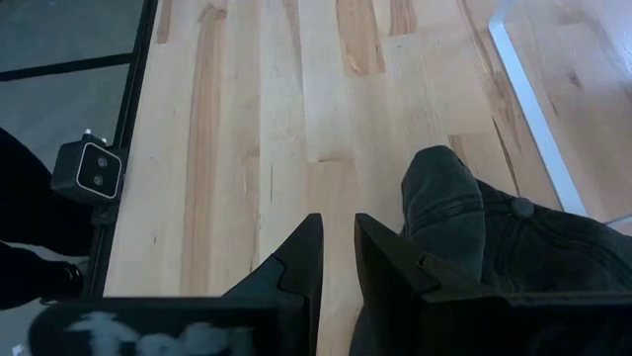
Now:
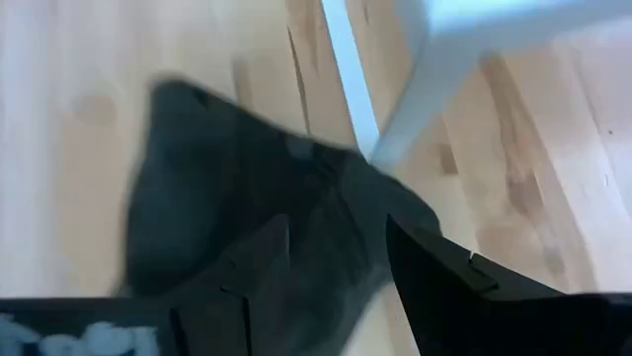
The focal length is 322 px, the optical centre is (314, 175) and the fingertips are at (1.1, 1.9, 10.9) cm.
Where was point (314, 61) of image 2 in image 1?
[517, 142]
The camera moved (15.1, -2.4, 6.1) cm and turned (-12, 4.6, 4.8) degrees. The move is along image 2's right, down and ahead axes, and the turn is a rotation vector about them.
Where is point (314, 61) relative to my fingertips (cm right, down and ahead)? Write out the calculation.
Match in image 1: (517, 142)
Lens distortion: small
Without the rotation = (517, 142) rotated by (12, -4.6, -4.8) degrees = (485, 58)
Disparity in x = 485 - 314 = 171 px
Pixels from centre = 485 - 314 = 171 px
Depth = (focal length * move right - pixels from centre * move ahead) / disparity = (322 * 15.1 - 171 * 6.1) / 171 = (4862.2 - 1043.1) / 171 = 3819.1 / 171 = 22.3 cm
Right of the camera = (x - centre x) * depth / focal length = (314 - 314) * 22.3 / 322 = 0.0 cm
Down from the camera = (y - centre y) * depth / focal length = (61 - 175) * 22.3 / 322 = -7.9 cm
Offset = (right, down, depth) - fingertips = (0.0, -7.9, 22.3) - (1.1, 1.9, 10.9) = (-1.1, -9.8, 11.4) cm
Between the fingers? no
